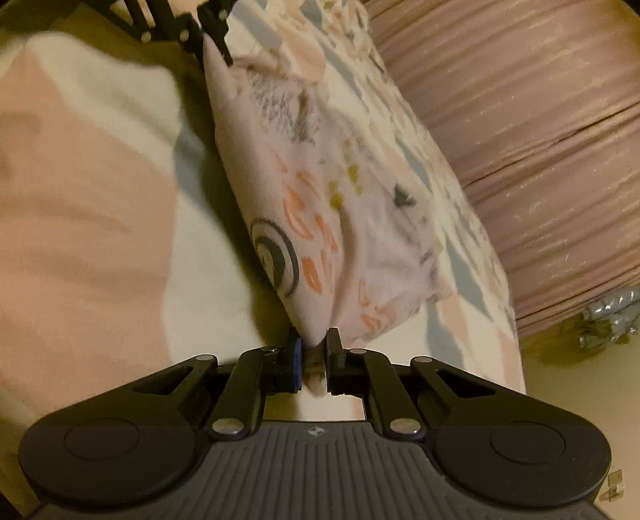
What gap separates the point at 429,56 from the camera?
1.446 metres

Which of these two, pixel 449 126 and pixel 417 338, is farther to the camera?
pixel 449 126

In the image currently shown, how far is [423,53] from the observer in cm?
145.0

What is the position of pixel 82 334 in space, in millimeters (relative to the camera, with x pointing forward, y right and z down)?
(67, -71, 18)

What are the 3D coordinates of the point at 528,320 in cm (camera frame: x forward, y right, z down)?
(167.1, 141.3, 32.5)

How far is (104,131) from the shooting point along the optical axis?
9.7 centimetres

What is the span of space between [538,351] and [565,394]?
432 mm

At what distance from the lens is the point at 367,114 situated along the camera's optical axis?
0.498 metres

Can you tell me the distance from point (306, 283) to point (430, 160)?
975 millimetres

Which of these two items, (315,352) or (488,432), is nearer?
(488,432)

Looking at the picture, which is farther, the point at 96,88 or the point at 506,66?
the point at 506,66

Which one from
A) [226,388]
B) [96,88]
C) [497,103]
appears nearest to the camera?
[226,388]

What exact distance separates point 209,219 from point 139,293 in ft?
0.174

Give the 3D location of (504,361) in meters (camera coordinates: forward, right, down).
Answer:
(0.496, 0.363, 0.175)

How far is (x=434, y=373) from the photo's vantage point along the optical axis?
0.078 metres

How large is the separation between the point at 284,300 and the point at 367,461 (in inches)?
3.16

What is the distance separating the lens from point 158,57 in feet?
0.444

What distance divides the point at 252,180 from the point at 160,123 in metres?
0.066

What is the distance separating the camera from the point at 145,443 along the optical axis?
46 mm

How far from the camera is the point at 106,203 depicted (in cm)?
8.9

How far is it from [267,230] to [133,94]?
111 millimetres

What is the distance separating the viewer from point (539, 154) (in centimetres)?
134.3

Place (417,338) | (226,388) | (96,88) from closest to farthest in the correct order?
(226,388), (96,88), (417,338)
